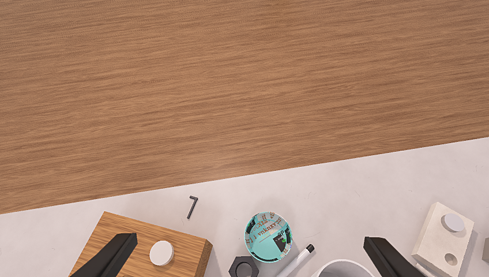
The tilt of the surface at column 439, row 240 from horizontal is 0 degrees.
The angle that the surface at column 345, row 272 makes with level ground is 86 degrees.
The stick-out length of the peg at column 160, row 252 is 9 mm.
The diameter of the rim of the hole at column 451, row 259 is 16 mm.
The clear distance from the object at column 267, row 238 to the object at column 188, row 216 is 101 mm.
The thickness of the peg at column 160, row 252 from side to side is 30 mm.
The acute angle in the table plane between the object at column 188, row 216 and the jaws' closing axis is 73 degrees.
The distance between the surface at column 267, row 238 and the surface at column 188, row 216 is 137 mm.
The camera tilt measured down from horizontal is 58 degrees.
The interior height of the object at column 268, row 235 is 25 mm.
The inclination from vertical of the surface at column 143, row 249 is 90 degrees.
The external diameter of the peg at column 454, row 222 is 26 mm.
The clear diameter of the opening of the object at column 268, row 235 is 69 mm.
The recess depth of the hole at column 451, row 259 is 10 mm.
